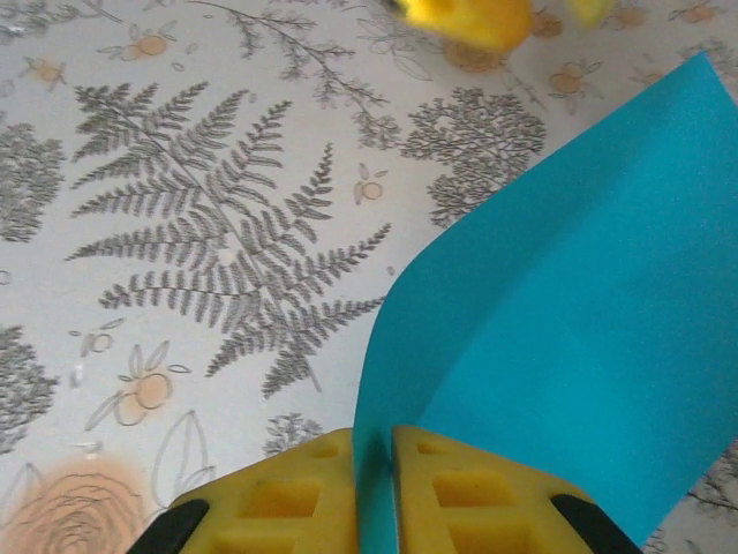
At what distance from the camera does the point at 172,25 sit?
20.7 cm

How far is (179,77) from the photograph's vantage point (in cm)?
19.3

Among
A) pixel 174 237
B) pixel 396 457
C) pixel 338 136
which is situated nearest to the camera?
pixel 396 457

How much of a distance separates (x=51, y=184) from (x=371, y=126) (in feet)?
0.409

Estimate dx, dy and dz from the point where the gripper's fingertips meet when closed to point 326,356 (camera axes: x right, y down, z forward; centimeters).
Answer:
(-1.6, -1.1, 5.0)

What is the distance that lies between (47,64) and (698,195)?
26.5cm

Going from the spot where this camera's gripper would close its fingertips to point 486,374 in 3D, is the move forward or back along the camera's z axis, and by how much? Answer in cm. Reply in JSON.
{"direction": "forward", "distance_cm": 3.2}

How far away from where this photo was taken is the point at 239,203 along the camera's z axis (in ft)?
0.545

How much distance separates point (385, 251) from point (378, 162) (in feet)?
0.129

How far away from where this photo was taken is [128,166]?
0.172m

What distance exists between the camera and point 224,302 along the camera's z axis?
14.9 centimetres

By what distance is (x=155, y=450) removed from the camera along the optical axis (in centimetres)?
13.0

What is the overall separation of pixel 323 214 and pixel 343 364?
0.056m

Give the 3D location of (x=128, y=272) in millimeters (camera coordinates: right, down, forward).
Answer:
(-84, -1, 153)

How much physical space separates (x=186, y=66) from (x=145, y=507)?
0.568 ft

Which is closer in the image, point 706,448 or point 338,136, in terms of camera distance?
point 706,448

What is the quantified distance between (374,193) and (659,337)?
0.105m

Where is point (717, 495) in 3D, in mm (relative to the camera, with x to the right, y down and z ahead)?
(99, 63, 128)

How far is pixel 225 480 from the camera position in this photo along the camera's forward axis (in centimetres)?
6.9

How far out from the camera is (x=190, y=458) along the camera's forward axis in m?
0.129

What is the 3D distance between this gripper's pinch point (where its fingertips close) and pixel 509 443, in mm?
45

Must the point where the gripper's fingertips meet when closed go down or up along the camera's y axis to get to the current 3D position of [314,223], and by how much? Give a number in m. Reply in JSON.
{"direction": "up", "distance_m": 0.055}

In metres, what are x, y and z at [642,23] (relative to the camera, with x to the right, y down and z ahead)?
(0.130, -0.122, 0.215)

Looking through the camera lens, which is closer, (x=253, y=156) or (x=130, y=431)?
(x=130, y=431)

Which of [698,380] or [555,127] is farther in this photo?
[555,127]

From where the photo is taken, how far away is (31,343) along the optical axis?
14.2 centimetres

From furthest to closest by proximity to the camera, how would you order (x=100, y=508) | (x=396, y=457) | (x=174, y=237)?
(x=174, y=237)
(x=100, y=508)
(x=396, y=457)
